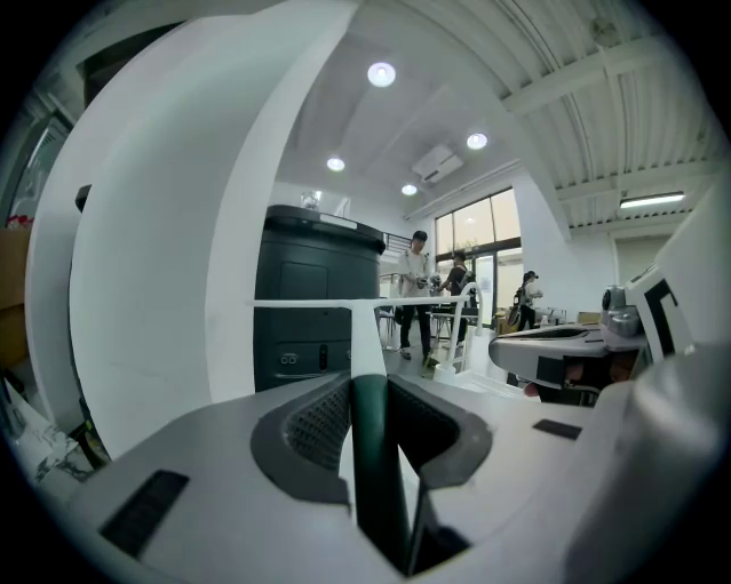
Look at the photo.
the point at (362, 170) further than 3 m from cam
Yes

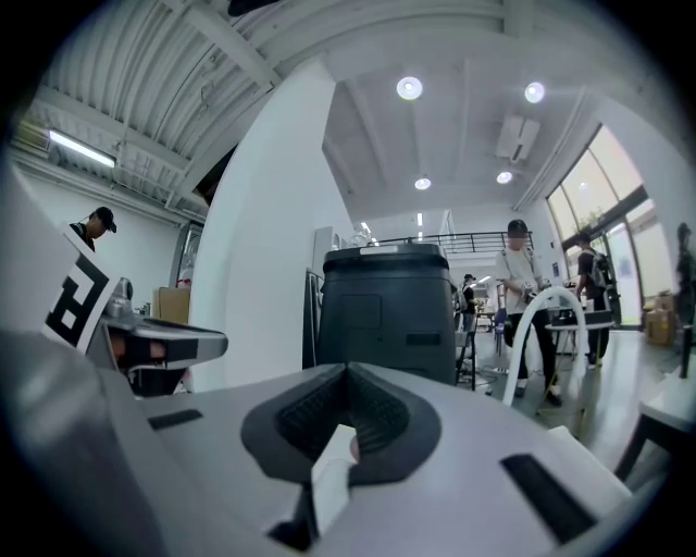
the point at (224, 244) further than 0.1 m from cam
Yes

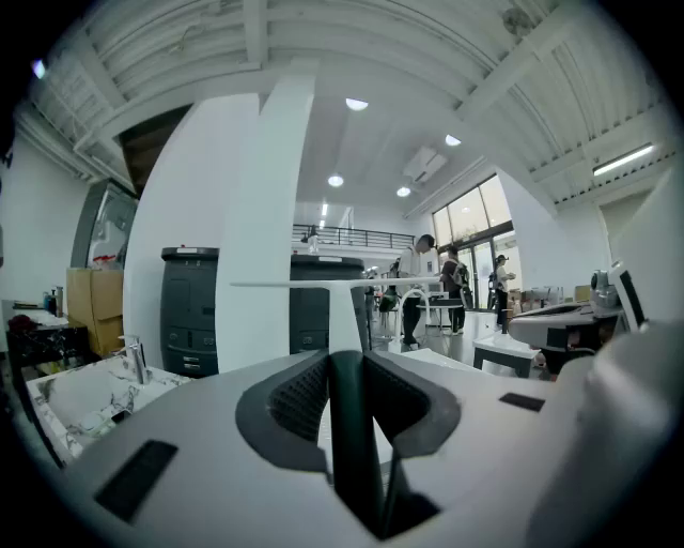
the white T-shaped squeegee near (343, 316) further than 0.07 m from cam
Yes

